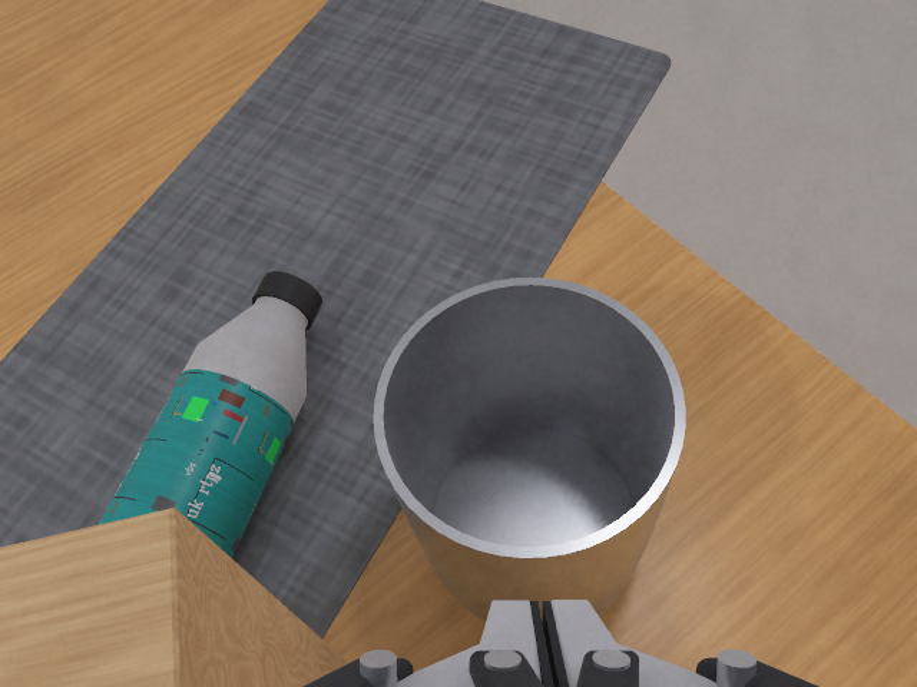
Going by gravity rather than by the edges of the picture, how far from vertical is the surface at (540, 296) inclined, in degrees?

0°

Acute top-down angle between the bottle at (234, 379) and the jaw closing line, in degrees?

72°

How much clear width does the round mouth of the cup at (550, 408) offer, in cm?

9.1 cm

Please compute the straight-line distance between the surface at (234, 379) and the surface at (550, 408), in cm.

13.4 cm

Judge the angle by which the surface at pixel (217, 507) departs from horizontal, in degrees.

54°

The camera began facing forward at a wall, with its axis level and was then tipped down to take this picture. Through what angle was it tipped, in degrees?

59°

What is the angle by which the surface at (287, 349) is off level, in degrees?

57°

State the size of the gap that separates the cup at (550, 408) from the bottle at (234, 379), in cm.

6.3 cm

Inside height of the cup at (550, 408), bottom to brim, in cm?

11.1 cm

